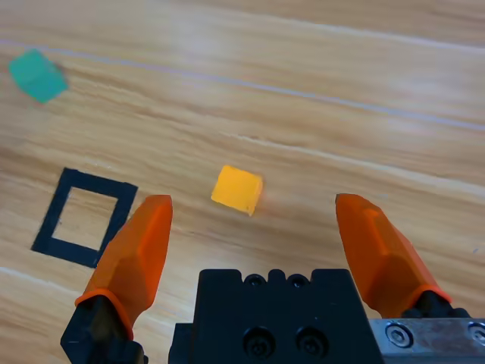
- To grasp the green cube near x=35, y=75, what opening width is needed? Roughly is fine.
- approx. 5 cm
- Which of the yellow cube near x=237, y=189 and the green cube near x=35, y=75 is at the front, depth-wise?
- the yellow cube
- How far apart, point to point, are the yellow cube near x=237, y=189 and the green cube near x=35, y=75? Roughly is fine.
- approx. 28 cm
